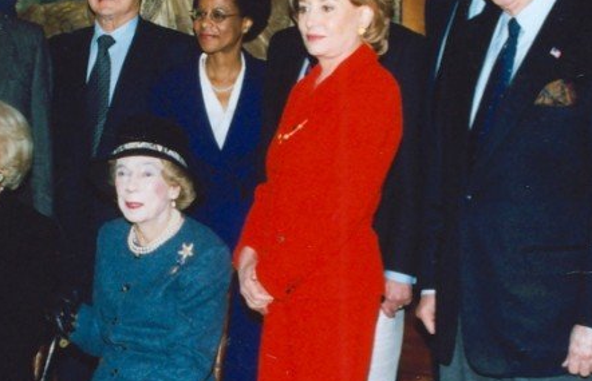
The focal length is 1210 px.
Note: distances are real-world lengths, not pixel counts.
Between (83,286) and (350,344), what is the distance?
106cm

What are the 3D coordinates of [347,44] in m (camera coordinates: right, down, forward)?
(0.14, -0.41, 3.49)

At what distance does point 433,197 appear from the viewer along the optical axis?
11.5 ft

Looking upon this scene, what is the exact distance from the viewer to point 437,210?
11.5 ft

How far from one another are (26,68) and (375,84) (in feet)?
4.70

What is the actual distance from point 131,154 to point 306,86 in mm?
544

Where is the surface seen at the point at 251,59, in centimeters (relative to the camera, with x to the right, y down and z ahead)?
(-16, -46, 430)

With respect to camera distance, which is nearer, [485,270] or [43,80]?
[485,270]

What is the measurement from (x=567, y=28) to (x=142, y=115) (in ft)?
3.96

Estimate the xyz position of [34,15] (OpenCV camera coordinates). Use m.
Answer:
(-1.10, -0.74, 5.04)

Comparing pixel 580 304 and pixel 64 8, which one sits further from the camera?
pixel 64 8

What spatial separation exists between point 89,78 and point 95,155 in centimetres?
32

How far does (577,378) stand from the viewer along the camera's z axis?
126 inches

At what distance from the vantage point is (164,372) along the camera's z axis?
3.47 meters

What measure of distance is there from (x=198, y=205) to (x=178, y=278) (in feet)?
1.29

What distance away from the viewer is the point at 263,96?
412 centimetres

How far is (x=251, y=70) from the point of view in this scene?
14.0ft

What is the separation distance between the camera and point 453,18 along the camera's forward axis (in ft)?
12.6

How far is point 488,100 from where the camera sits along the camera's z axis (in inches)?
129

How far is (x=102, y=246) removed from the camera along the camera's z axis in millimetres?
3659

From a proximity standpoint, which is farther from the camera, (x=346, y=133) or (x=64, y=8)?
(x=64, y=8)
